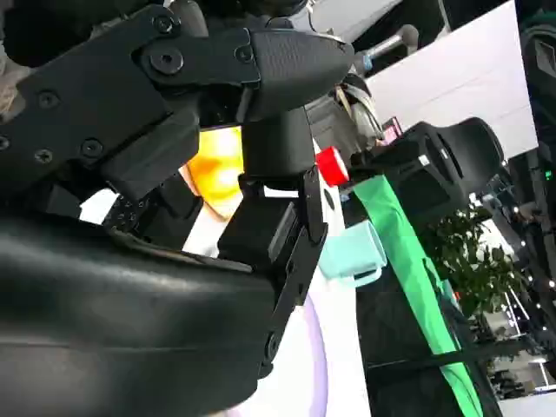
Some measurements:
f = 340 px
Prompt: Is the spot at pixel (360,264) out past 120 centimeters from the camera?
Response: No.

